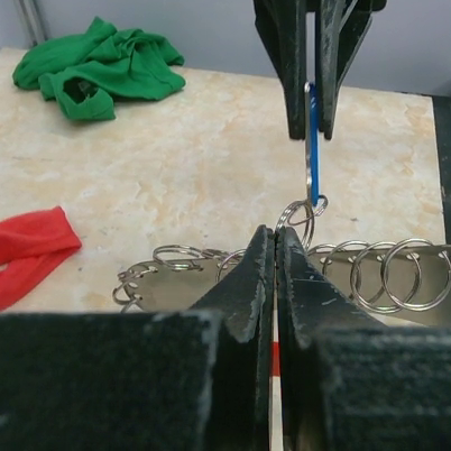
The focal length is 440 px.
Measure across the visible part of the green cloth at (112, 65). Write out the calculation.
Real span ≈ 20.5 cm
Opposite edges: (44, 98), (167, 40)
Span in pixels = √((167 - 44)² + (98 - 40)²) = 136 px
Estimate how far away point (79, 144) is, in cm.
51.5
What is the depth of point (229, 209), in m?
0.430
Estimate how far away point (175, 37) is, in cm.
74.0
